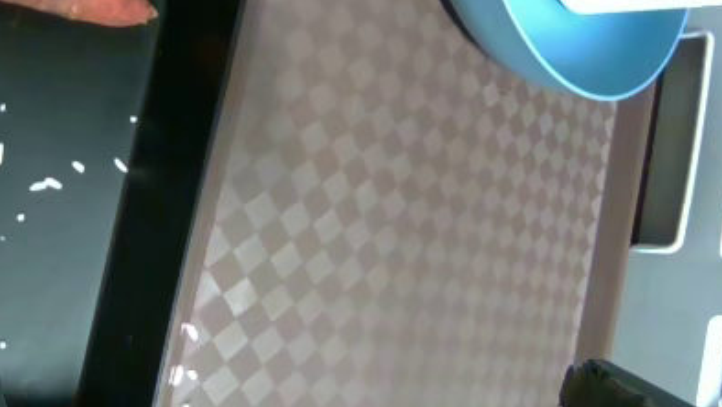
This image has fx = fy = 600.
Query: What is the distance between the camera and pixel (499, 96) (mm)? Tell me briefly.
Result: The estimated depth of pixel (499, 96) from the camera is 328 millimeters.
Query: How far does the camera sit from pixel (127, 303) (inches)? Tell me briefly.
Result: Pixel (127, 303) lies at roughly 7.3 inches from the camera.
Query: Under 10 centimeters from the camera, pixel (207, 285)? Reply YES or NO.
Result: NO
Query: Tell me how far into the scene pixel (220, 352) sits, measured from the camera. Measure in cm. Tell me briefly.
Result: The camera sees pixel (220, 352) at a depth of 22.7 centimeters.
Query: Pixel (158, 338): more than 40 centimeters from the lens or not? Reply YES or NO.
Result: NO
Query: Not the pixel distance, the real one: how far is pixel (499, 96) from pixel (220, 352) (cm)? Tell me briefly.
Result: The Euclidean distance from pixel (499, 96) to pixel (220, 352) measures 19.9 centimeters.
